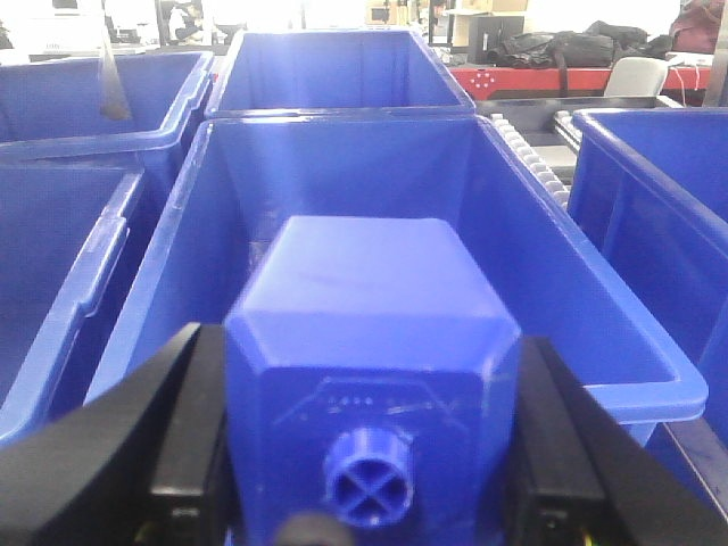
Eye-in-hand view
Q1. is the point at (34, 395) nearer to camera compared to the point at (105, 309)
Return JSON.
A1. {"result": true}

Q2. What depth would a depth sensor at the camera report for the point at (479, 474)? In millimetres, please. Return JSON.
A2. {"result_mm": 80}

Q3. What distance is the point at (366, 34) from the camera at? In millimetres, please. Return JSON.
A3. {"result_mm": 1054}

